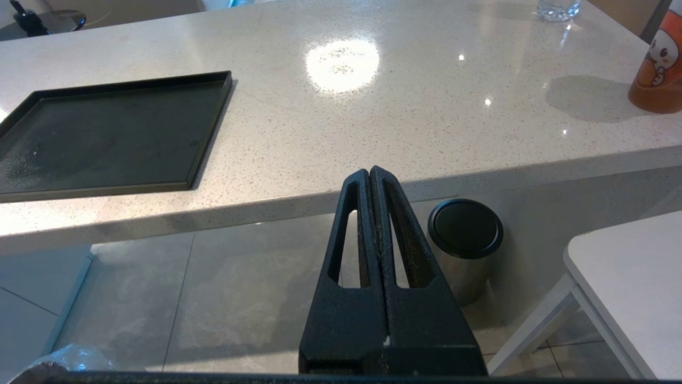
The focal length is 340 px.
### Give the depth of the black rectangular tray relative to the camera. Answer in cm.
48.0

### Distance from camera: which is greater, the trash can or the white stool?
trash can

